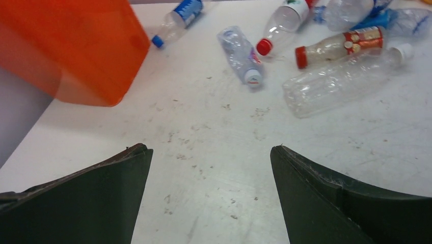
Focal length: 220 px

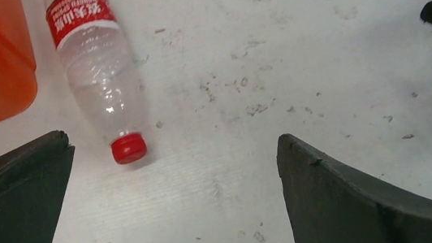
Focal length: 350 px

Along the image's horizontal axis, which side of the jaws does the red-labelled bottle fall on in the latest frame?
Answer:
Left
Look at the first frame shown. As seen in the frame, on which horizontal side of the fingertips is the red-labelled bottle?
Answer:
Right
